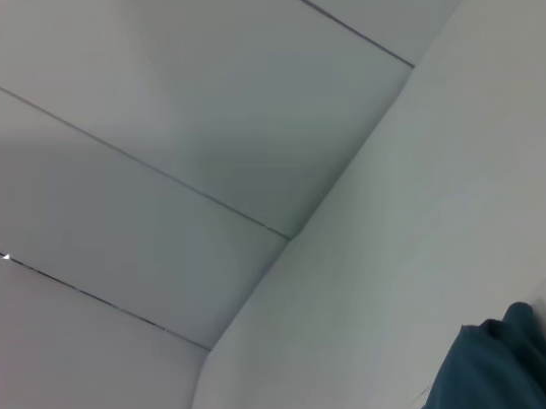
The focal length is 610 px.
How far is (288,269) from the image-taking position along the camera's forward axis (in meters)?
1.098

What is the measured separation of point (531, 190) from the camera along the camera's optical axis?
0.508 m

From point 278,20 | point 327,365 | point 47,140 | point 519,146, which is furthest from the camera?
point 47,140

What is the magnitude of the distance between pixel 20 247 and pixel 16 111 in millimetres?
301

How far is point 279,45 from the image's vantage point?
0.970 metres

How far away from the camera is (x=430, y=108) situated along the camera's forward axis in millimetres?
827

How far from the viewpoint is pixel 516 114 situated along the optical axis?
1.962 feet

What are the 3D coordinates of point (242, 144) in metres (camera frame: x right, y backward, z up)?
(-0.053, -1.070, 0.104)

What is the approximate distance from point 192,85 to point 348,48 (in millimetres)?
259

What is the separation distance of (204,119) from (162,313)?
18.50 inches

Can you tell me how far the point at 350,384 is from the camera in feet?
2.110

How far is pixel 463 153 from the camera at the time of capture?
0.662 meters

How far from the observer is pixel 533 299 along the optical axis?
43.8cm

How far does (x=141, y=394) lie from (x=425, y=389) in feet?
2.774

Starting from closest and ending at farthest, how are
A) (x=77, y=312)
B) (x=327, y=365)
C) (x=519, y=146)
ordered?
(x=519, y=146), (x=327, y=365), (x=77, y=312)

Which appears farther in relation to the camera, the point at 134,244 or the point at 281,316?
the point at 134,244

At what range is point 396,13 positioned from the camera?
93.3 centimetres

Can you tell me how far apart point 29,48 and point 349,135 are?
0.540m

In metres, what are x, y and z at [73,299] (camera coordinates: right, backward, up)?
(-0.414, -1.285, -0.199)

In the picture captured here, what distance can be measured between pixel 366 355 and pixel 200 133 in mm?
556

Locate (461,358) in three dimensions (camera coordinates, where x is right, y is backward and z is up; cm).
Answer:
(11.1, -36.4, -9.1)

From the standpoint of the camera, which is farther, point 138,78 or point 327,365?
point 138,78

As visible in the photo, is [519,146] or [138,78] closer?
[519,146]
